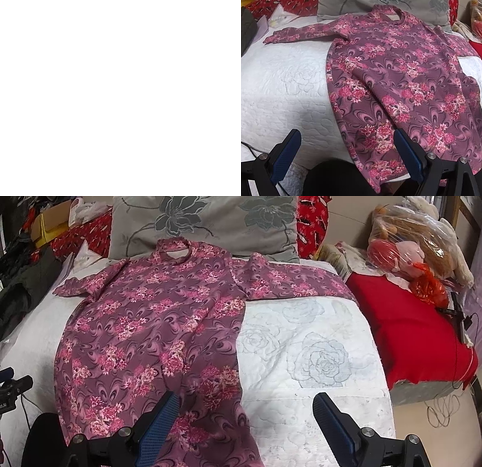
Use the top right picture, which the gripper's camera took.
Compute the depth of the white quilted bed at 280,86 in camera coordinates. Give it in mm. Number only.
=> 318
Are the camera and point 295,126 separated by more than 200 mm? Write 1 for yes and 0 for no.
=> 1
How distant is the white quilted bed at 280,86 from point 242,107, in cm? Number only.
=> 15.5
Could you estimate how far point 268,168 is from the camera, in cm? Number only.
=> 5.6
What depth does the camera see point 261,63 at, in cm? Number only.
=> 36.0
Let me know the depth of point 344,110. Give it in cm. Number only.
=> 29.0
